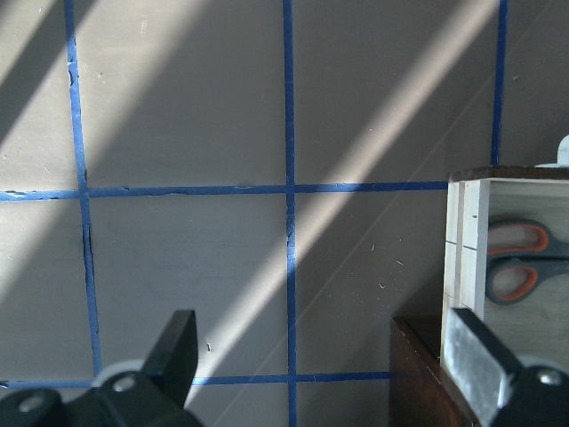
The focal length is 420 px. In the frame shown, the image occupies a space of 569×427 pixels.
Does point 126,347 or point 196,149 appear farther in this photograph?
point 126,347

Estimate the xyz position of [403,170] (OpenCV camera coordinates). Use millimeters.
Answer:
(127, -48, 476)

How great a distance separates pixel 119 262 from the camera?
0.485m

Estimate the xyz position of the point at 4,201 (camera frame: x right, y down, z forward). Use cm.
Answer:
(-32.8, -1.2, 47.2)

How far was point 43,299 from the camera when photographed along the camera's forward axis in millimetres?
489

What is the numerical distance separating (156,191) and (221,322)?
17.3cm

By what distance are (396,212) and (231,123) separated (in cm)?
21.5

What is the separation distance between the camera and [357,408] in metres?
0.519

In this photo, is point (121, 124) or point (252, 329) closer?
point (121, 124)

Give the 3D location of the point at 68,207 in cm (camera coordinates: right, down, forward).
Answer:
(-25.5, -0.5, 47.4)

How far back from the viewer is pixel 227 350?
504mm

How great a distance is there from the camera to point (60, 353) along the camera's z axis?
1.639 feet

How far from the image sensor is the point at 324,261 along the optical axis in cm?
49.0

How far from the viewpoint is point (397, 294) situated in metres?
0.498

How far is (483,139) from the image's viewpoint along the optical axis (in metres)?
0.473

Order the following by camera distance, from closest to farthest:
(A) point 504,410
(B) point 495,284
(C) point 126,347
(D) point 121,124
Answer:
1. (A) point 504,410
2. (B) point 495,284
3. (D) point 121,124
4. (C) point 126,347

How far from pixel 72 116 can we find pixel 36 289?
0.207 m

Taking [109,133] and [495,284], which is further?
[109,133]

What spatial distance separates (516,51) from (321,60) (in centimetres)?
21.8

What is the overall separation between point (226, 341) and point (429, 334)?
9.28 inches

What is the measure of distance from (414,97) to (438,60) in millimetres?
48

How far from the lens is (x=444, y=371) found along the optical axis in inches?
14.45

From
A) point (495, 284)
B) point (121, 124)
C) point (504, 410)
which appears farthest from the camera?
point (121, 124)
